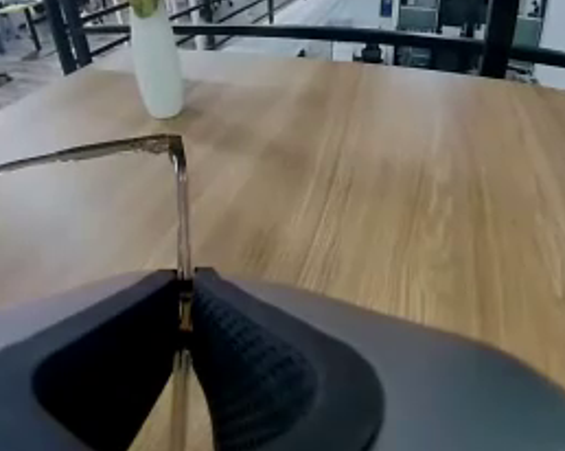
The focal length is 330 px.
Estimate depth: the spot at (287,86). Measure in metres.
0.569 m
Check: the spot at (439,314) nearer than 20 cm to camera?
no
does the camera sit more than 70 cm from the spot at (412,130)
no
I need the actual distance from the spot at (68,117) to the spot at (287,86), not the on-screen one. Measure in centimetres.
41.8 cm
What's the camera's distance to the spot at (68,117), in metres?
0.503 m
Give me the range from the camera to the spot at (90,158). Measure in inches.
16.4 in
